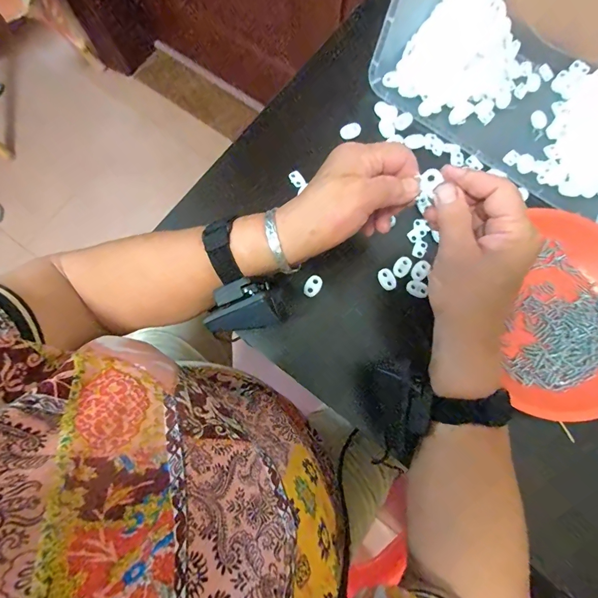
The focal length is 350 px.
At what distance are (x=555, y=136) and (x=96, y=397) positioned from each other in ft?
1.654

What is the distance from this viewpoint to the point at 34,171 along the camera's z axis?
1.271 m

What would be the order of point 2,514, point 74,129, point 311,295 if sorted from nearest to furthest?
point 2,514 < point 311,295 < point 74,129

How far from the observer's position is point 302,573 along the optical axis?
219 millimetres

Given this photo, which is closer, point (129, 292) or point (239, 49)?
point (129, 292)

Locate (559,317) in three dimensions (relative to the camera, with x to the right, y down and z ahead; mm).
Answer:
(254, 18, 345)

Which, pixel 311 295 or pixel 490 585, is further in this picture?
pixel 311 295

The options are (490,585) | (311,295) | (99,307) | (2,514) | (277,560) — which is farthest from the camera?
(311,295)

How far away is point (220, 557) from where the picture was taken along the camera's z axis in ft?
0.645

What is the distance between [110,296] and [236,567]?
0.223 m

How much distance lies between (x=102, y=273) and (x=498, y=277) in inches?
12.13

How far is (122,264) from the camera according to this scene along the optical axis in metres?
0.300

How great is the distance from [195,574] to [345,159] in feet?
0.880

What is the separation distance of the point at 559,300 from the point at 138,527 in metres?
0.397

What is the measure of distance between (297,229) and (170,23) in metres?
1.395

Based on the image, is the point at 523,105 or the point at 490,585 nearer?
the point at 490,585

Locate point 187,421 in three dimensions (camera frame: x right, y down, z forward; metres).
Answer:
(-0.080, 0.088, 0.254)

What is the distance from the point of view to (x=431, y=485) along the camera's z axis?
0.300 meters

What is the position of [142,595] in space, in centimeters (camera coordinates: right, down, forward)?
(-7.2, 13.6, 16.2)

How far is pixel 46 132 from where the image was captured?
125.3 centimetres

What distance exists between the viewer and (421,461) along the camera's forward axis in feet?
1.029

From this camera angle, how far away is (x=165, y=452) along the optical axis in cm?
22.8

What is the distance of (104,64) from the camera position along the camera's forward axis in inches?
49.97
